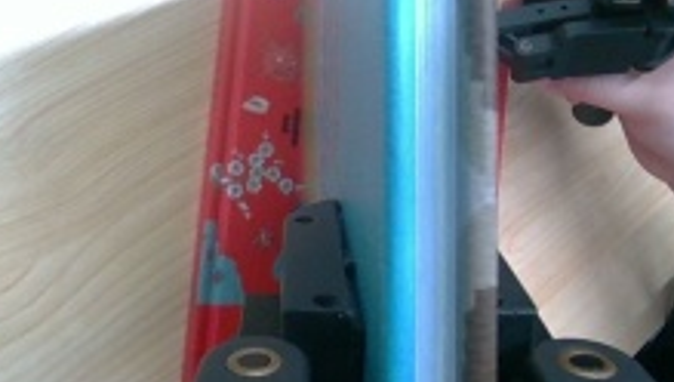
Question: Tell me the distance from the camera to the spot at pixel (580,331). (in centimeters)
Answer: 43.6

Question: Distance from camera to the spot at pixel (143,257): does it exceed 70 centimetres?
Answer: No

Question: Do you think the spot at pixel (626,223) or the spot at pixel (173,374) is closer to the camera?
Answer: spot at pixel (173,374)

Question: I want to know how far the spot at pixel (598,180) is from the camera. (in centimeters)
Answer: 45.4

